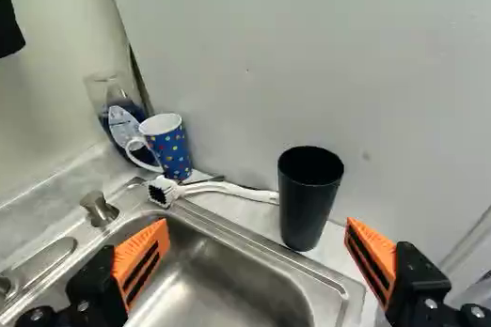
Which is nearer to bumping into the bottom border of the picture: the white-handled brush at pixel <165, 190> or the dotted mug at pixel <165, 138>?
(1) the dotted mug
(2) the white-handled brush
(2) the white-handled brush
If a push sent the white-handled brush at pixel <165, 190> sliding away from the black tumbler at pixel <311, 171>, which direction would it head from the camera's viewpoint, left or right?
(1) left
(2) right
(1) left
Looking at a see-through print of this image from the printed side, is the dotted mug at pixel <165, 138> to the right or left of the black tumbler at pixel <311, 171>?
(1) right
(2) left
(2) left
